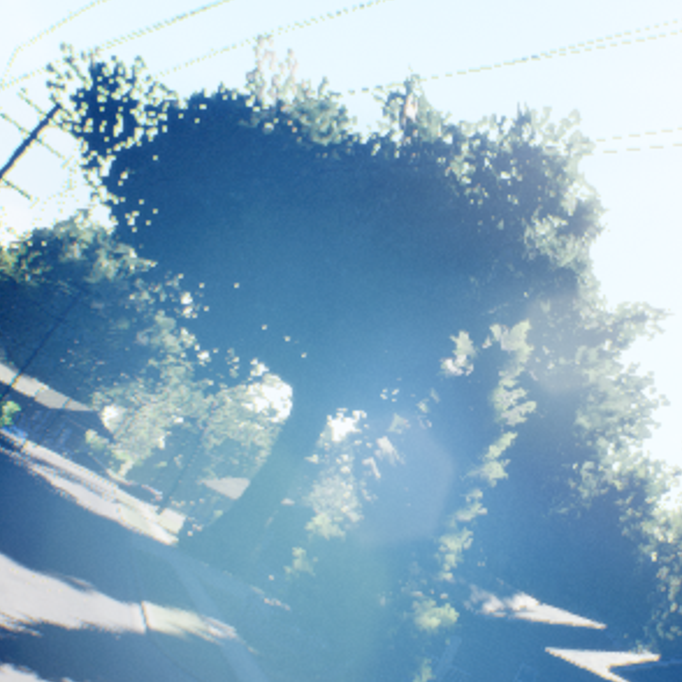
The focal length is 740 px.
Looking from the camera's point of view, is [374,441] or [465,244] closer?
[465,244]

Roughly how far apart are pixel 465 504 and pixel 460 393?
3821 mm

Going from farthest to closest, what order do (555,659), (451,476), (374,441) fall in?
(374,441) → (555,659) → (451,476)

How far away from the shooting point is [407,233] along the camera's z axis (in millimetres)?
42391

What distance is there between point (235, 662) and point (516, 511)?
119 feet

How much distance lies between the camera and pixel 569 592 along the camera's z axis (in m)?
54.3

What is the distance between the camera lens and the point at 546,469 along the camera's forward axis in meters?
52.4

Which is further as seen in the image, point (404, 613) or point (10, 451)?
point (10, 451)

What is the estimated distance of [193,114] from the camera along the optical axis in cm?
4666

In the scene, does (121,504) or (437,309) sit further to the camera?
(121,504)

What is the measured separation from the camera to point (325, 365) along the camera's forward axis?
146 feet

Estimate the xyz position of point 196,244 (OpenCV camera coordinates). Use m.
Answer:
(-7.51, -5.14, 44.73)

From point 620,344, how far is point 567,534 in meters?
16.3

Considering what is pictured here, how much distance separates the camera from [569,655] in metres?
28.8

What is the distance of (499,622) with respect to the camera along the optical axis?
1230 inches

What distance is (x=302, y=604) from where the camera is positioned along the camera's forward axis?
79.0 feet

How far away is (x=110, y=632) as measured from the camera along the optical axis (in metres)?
16.5

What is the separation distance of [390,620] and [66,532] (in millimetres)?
13117

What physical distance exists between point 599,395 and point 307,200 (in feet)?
73.4

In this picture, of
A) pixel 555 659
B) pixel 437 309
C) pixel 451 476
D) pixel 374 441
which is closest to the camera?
pixel 451 476

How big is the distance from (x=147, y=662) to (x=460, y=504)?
38.3 ft

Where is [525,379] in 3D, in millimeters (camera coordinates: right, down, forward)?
(13198, 2793, 50598)

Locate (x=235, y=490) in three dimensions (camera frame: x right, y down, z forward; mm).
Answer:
(-8273, 13008, 65287)
